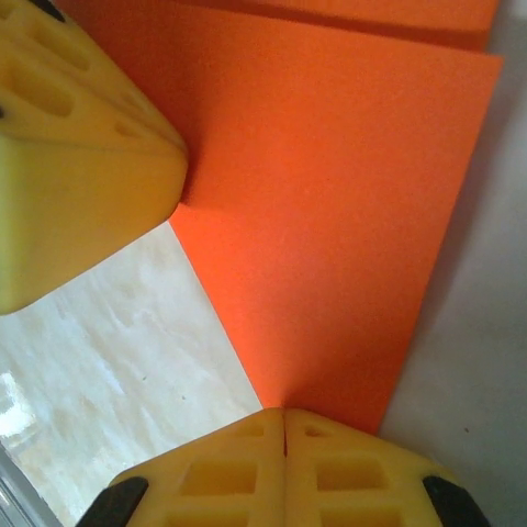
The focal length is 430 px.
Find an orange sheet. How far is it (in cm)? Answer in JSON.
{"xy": [331, 137], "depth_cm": 6.9}
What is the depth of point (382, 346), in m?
0.07
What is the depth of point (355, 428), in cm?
8.2
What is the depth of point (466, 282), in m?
0.07
